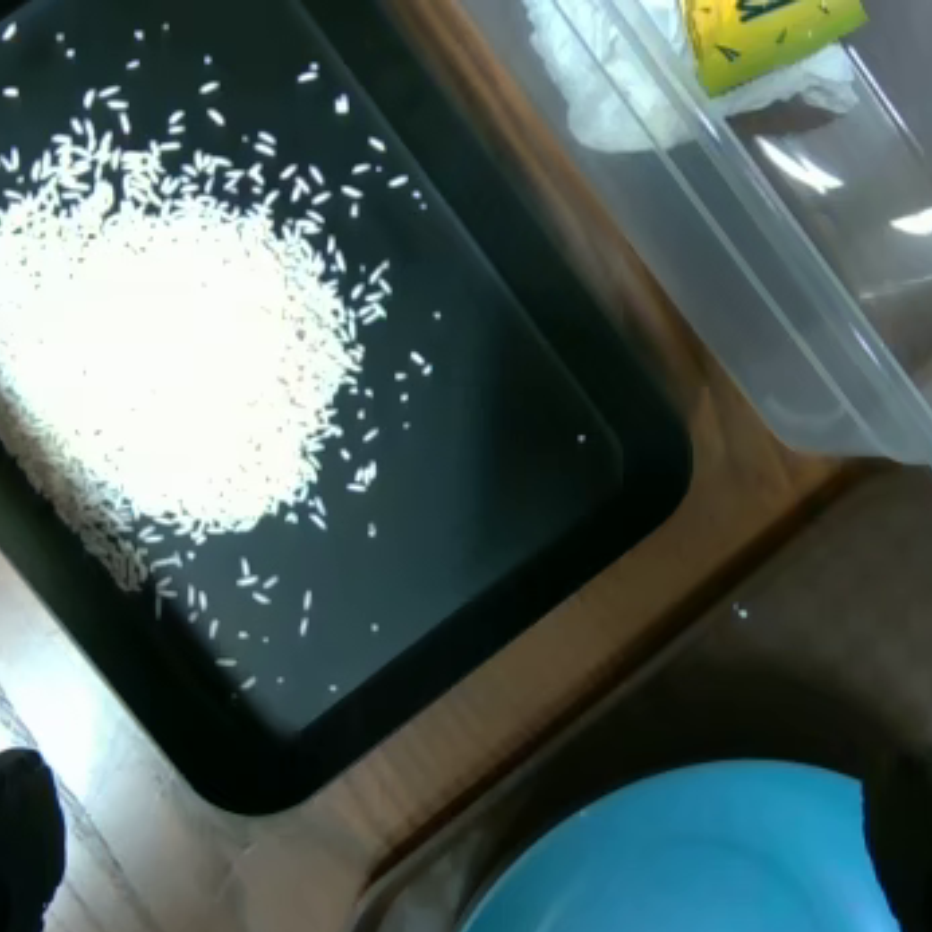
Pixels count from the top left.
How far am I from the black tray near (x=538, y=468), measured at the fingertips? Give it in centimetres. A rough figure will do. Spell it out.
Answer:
Twenty-two centimetres.
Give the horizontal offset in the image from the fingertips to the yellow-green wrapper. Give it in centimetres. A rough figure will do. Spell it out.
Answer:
Right: nine centimetres.
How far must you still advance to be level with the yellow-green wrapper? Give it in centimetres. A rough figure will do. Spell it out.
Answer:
Twenty-four centimetres.
